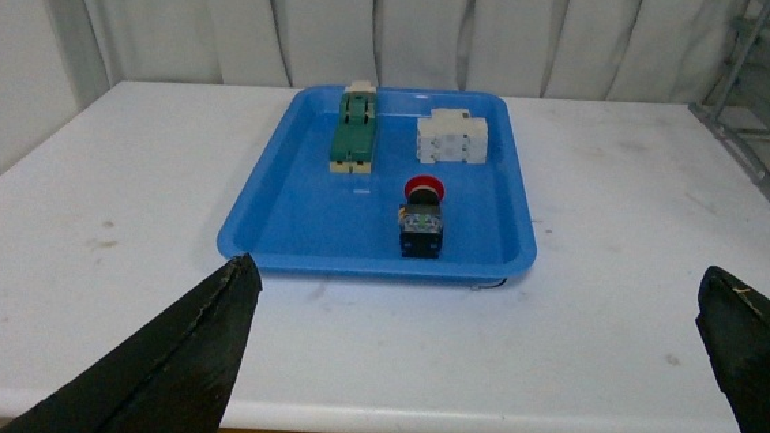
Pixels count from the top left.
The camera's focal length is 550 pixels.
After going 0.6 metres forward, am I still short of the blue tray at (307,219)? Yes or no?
No

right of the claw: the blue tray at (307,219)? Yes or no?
No

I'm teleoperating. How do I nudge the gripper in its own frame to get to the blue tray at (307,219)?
Left by 0.116 metres, down by 0.249 metres, forward by 0.336 metres

